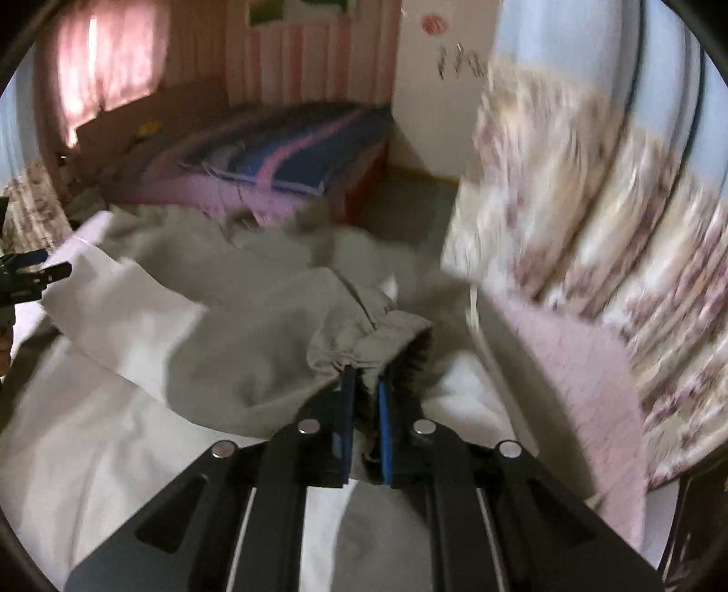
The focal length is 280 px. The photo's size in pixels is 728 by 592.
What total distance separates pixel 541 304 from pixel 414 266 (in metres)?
0.166

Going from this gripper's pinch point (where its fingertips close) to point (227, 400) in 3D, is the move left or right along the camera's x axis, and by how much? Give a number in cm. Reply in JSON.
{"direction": "left", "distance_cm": 8.0}

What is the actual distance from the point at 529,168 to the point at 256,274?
0.290m

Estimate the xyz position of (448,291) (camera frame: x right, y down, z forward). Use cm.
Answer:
(7.7, -0.7, 24.9)

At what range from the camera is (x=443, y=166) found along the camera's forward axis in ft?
7.022

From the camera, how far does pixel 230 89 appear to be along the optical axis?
246.9 cm

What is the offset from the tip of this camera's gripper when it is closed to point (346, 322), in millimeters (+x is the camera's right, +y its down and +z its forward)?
(-11, -24, 22)

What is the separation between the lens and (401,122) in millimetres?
1974

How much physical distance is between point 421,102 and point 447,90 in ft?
0.780

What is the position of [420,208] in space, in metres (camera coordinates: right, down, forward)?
(0.396, -0.642, 1.893)

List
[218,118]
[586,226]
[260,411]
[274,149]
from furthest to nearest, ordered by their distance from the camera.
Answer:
[218,118] > [274,149] > [586,226] > [260,411]

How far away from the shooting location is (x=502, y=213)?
292mm

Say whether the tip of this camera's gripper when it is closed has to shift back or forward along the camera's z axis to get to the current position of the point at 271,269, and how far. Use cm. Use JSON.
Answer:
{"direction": "forward", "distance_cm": 11.7}

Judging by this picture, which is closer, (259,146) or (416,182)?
(259,146)

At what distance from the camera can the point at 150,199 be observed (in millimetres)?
1308

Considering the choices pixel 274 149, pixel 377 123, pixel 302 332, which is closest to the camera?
pixel 302 332

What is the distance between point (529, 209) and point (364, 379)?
0.812 feet

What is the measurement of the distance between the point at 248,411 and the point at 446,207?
2.083m

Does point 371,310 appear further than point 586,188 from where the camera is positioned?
No

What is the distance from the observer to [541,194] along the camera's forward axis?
0.725 feet

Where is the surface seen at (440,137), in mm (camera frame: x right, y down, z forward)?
(629, -1334, 1973)

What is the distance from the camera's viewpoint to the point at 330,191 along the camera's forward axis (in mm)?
1063

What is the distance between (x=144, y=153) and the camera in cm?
137.3

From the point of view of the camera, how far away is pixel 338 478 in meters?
0.067

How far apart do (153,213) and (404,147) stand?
2.241 metres

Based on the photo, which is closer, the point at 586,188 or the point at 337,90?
the point at 586,188

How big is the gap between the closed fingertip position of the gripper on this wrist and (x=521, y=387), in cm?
16.4
